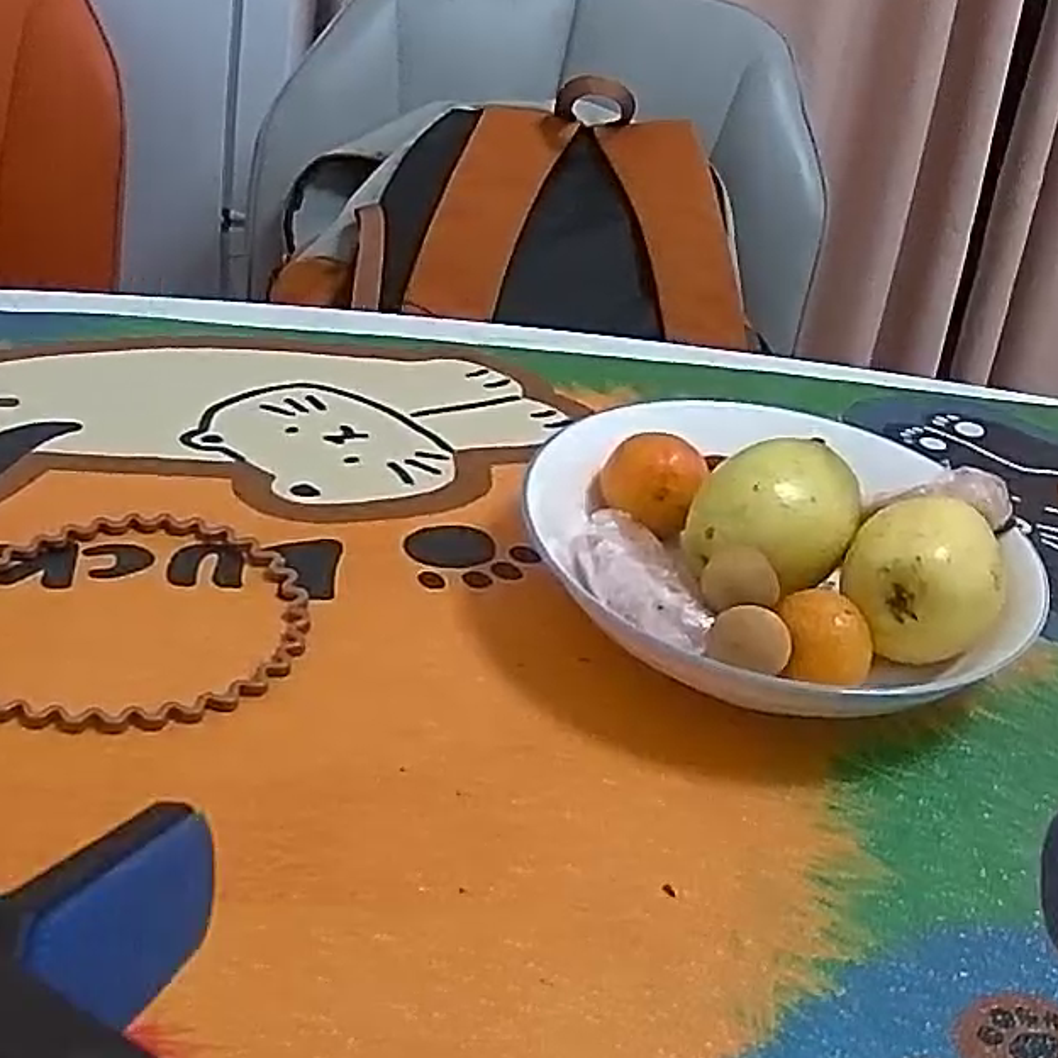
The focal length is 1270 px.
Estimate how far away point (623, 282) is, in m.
0.921
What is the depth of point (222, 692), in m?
0.400
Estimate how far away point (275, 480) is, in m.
0.522
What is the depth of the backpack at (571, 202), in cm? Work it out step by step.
Actual size: about 33.7 cm
Edge pixels: (301, 174), (727, 219)
Size in the image = sqrt((727 - 301)^2 + (219 - 174)^2) = 428 px
Distance from the camera = focal length * actual size / size in the image = 1270 * 33.7 / 428 = 100.0 cm
